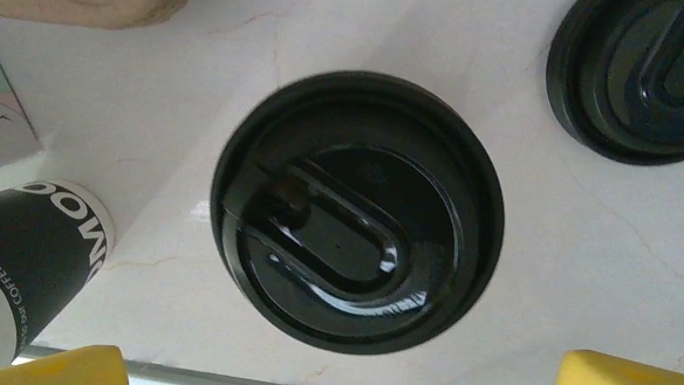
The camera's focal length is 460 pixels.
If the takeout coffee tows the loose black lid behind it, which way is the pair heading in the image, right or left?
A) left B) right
A)
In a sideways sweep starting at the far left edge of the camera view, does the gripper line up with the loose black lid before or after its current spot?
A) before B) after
B)
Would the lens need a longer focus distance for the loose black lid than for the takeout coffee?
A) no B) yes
B)
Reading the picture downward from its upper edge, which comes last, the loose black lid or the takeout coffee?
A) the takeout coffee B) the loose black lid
A)
